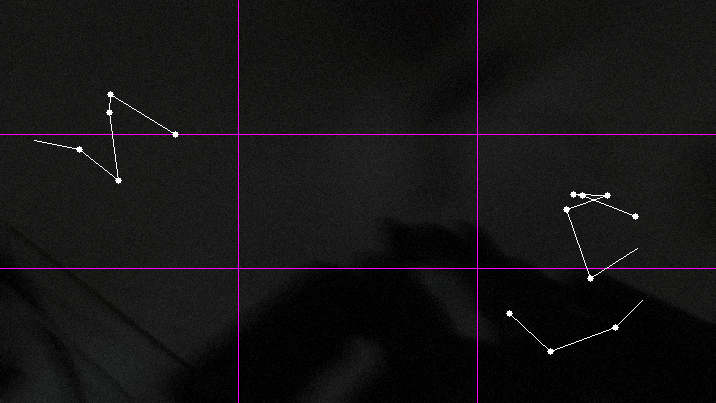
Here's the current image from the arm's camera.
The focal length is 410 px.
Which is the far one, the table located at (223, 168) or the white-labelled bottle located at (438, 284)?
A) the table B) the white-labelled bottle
A)
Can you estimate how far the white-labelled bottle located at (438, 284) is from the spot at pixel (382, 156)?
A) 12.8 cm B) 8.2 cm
A)
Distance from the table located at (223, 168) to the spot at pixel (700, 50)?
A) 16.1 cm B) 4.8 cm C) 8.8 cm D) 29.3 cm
D)
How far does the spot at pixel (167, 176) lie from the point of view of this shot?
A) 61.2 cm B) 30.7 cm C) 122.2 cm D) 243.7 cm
B)
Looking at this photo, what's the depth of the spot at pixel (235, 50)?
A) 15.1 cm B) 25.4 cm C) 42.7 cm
B)
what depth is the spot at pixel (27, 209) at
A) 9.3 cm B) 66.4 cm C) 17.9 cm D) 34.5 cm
D)
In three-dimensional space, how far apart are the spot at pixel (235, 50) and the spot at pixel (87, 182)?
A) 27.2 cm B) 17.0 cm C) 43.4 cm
B)
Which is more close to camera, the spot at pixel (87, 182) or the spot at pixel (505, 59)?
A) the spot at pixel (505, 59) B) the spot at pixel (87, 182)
A)
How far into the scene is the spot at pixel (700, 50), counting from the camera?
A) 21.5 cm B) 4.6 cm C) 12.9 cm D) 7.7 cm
A)
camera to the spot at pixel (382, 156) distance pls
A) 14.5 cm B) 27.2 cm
B)
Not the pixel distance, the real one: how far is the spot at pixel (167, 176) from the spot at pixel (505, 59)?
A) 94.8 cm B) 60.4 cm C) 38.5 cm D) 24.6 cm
D)
